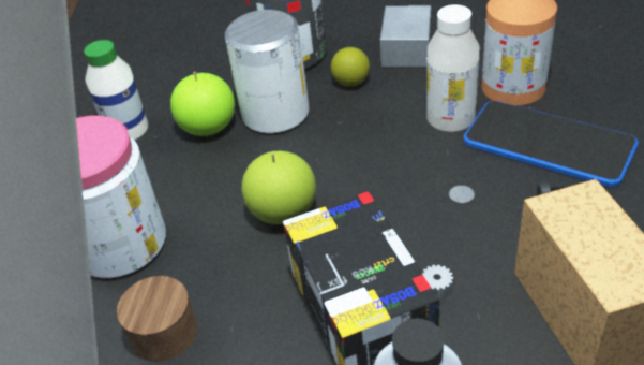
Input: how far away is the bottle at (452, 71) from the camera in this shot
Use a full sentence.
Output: The range from the camera to the bottle at (452, 71) is 70.5 cm.
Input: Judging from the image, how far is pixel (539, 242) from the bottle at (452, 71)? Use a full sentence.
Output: The actual distance between pixel (539, 242) and the bottle at (452, 71) is close to 21.7 cm.
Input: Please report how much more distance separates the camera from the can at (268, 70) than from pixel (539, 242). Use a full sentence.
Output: The depth of the can at (268, 70) exceeds that of pixel (539, 242) by 16.8 cm.
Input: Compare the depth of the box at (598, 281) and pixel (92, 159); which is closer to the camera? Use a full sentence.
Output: Between the box at (598, 281) and pixel (92, 159), the one more in the foreground is the box at (598, 281).
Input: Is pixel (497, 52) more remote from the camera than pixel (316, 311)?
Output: Yes.
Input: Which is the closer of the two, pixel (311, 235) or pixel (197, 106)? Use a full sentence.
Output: Pixel (311, 235) and pixel (197, 106) differ in depth, and the closer of them is pixel (311, 235).
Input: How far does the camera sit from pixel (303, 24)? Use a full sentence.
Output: Relative to the camera, pixel (303, 24) sits at a depth of 81.4 cm.
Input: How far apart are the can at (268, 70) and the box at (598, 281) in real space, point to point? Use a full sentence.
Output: Measured point to point, the can at (268, 70) and the box at (598, 281) are 36.9 cm apart.
